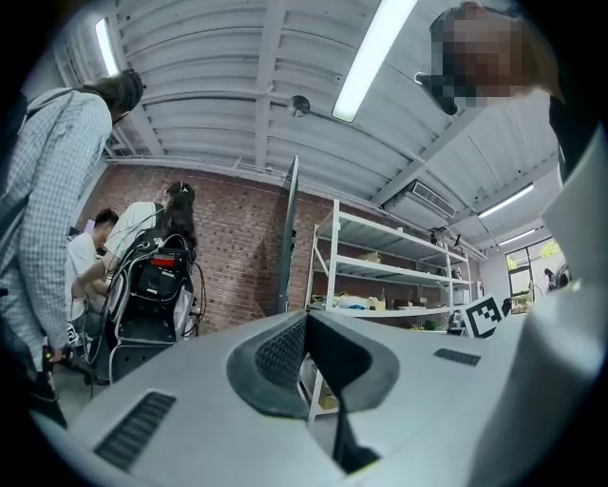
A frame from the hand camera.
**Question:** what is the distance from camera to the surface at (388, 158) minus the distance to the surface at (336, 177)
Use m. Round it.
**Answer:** Roughly -0.5 m.

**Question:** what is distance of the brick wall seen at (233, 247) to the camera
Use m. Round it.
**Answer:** Roughly 1.5 m.

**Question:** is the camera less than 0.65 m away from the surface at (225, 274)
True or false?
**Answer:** False.

